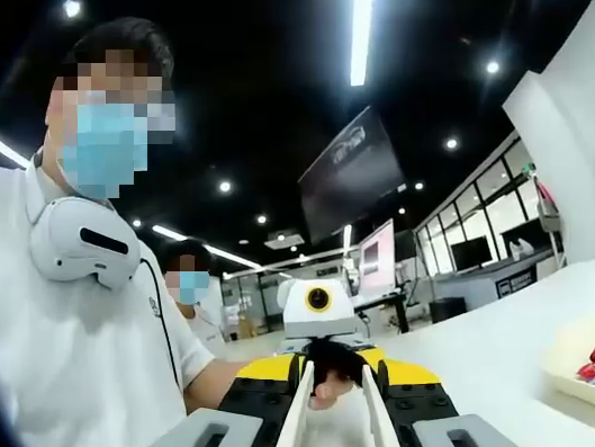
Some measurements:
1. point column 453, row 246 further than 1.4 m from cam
Yes.
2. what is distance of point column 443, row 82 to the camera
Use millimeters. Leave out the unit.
1980
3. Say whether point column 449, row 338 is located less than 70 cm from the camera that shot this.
Yes.
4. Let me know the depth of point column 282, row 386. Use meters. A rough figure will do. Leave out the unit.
0.07
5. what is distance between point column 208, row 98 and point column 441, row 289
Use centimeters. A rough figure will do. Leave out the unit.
353
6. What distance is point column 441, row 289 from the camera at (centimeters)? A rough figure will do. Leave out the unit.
261
